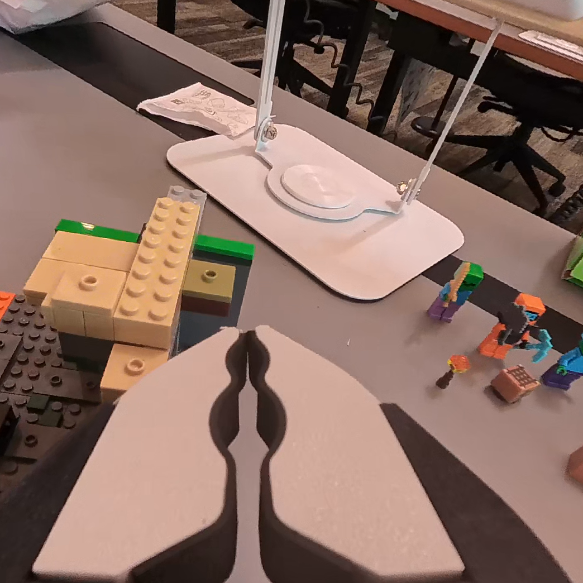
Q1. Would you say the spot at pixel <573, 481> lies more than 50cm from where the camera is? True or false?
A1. false

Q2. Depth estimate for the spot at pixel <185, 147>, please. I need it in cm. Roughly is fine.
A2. ~41cm

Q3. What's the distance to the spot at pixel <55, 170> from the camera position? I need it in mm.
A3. ~340mm

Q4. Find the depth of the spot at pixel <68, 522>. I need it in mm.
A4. ~63mm

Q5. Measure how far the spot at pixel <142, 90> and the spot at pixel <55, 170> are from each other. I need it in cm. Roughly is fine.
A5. ~18cm

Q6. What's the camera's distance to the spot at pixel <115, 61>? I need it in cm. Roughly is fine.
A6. ~52cm

